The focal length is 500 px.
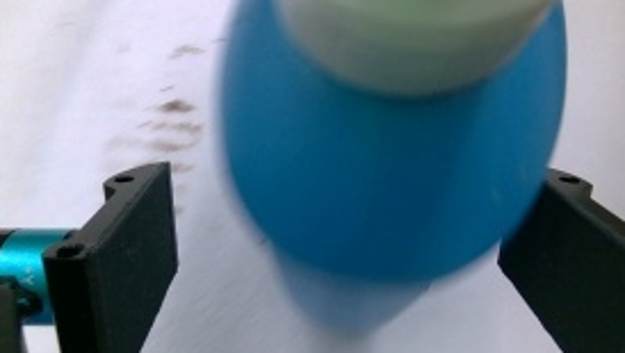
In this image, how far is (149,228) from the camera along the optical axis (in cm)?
9.6

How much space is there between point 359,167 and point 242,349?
0.463 ft

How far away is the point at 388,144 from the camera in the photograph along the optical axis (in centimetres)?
10.1

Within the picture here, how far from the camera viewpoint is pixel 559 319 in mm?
92

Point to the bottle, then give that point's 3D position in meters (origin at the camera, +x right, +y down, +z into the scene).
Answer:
(384, 165), at (0.015, -0.002, 0.102)

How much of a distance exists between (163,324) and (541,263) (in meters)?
0.17

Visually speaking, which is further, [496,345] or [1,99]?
[1,99]

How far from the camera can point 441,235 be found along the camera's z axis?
0.11 metres

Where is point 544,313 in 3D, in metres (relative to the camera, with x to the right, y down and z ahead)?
(0.045, 0.027, 0.096)

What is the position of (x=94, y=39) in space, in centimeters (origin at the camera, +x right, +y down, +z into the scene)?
(-11.9, -7.5, 26.7)

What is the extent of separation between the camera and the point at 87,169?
243 millimetres

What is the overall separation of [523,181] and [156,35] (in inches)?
8.97

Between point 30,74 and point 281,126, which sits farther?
point 30,74

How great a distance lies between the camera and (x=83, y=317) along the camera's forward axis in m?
0.07

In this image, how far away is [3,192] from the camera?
0.24m

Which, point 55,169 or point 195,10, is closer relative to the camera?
point 55,169

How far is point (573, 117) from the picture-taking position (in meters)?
0.25

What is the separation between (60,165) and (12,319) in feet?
0.67
